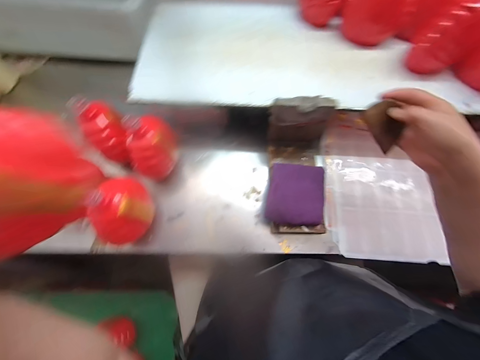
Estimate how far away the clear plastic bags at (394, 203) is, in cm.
49.3
